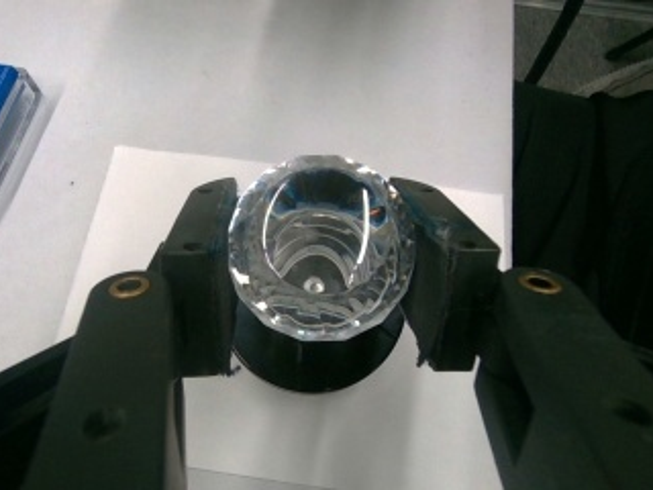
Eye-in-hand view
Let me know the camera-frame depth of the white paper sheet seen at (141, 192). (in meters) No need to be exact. 0.16 meters
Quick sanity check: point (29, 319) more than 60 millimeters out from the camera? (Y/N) Y
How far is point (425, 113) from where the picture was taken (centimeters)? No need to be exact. 18 centimeters
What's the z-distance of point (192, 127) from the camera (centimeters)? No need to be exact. 17 centimeters
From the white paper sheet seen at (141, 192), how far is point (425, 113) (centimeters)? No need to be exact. 11 centimeters
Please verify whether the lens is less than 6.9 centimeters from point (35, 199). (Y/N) N
